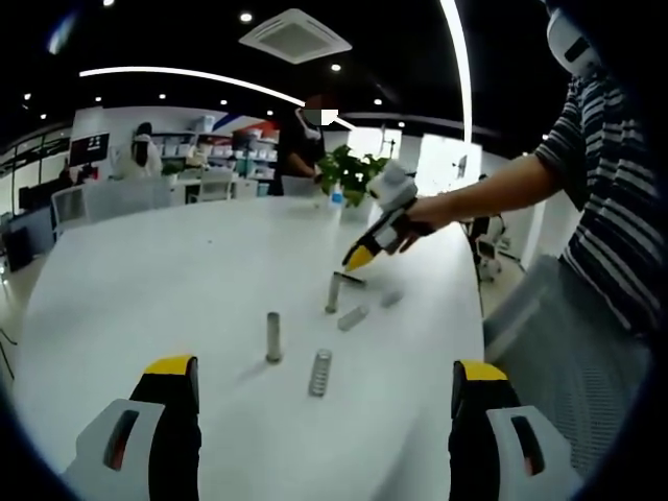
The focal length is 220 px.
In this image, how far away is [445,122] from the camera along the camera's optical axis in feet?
11.225

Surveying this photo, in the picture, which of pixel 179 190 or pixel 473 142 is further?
pixel 473 142

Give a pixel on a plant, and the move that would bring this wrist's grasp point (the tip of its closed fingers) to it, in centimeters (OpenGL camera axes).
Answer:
(360, 172), offset (12.0, 41.9, -75.9)

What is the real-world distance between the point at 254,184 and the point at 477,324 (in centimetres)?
352.9

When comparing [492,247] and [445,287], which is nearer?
[445,287]

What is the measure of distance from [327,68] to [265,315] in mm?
4147

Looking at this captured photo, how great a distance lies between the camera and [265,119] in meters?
4.439

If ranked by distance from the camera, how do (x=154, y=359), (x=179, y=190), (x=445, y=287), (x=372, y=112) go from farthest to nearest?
(x=372, y=112) → (x=179, y=190) → (x=445, y=287) → (x=154, y=359)

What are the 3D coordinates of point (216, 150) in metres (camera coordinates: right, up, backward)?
(-2.550, 2.402, -4.033)

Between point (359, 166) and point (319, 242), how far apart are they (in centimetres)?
47.2

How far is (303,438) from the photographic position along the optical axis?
0.128m

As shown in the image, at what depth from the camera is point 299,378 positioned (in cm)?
18.9

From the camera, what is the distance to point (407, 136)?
4.315m

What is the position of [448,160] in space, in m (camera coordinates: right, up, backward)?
(2.503, 2.102, -3.911)

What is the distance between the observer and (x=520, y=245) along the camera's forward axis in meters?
3.408

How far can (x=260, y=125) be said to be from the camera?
4.447 m

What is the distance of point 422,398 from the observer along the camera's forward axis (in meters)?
0.174

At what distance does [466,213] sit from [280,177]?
1413mm
